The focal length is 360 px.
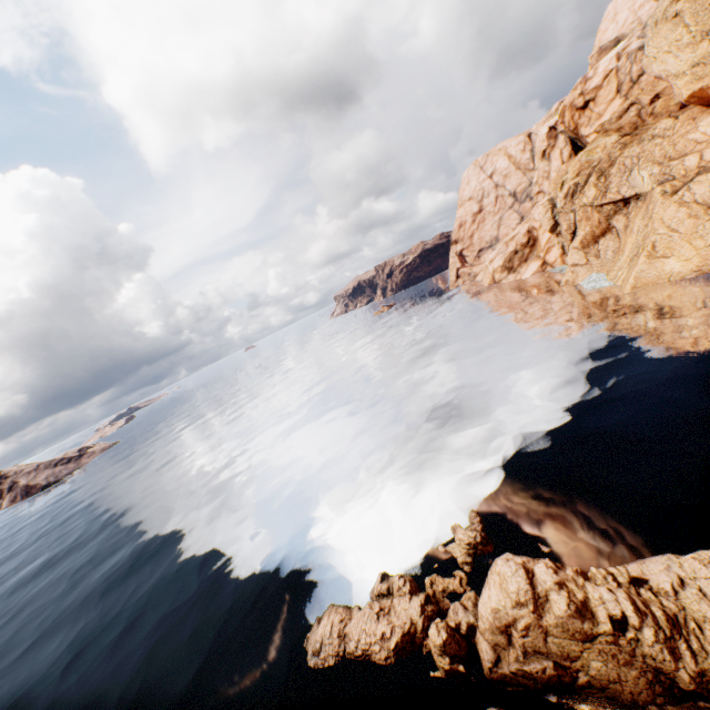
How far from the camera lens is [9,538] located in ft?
206

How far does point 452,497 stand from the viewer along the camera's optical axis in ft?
65.0

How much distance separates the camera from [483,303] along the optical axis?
61062 millimetres

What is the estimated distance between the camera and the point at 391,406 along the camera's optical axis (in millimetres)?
36656

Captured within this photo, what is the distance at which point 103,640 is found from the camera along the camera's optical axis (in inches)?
886

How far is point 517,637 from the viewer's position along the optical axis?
10828 mm

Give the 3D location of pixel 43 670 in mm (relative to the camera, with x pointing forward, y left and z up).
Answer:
(22484, 19709, -19990)

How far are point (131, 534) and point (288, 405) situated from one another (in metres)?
26.4

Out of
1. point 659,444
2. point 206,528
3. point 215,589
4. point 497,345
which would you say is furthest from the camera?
point 497,345

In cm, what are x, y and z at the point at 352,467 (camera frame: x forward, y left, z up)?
(2841, 22, -901)

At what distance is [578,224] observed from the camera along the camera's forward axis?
151ft

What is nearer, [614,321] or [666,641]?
[666,641]

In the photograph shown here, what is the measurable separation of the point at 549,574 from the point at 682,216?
39491 mm

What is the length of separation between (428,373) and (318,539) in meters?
23.7

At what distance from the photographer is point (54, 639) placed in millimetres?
25328

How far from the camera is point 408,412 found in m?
33.3

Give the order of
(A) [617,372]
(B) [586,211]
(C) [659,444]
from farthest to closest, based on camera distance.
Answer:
(B) [586,211]
(A) [617,372]
(C) [659,444]

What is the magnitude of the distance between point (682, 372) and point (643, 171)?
103ft

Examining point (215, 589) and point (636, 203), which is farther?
point (636, 203)

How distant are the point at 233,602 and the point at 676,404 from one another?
26284 mm

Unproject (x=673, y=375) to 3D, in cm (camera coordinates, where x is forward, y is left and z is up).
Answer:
(2064, -1854, -119)

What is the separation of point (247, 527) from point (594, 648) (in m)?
23.6

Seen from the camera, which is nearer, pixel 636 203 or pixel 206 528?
pixel 206 528
